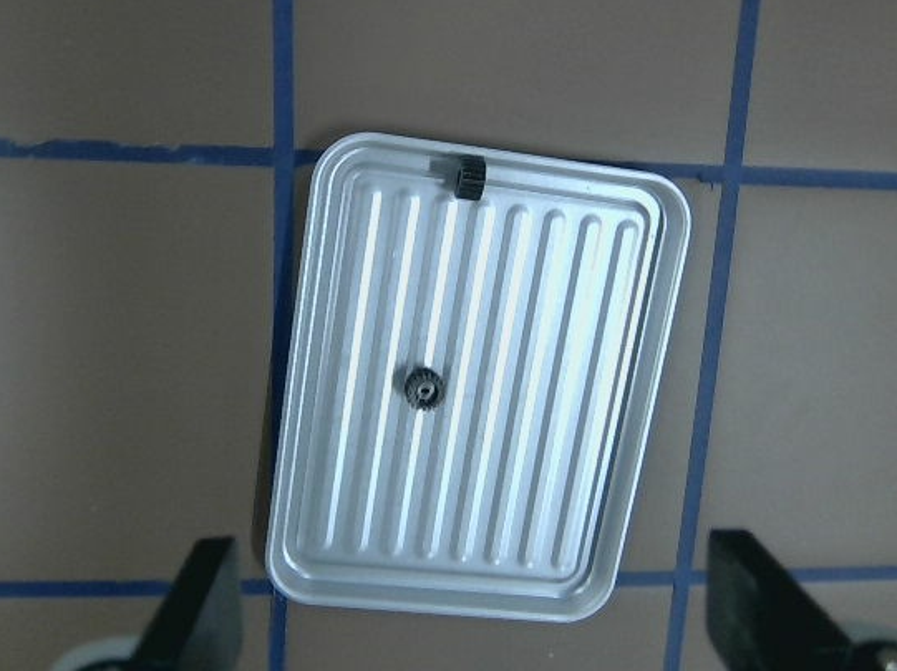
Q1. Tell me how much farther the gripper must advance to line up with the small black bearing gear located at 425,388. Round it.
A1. About 26 centimeters along the axis.

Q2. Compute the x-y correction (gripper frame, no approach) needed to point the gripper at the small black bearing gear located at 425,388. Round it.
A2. It's 1 centimeter to the left and 3 centimeters down in the gripper's frame.

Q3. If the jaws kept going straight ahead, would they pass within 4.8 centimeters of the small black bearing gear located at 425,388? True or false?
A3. True.

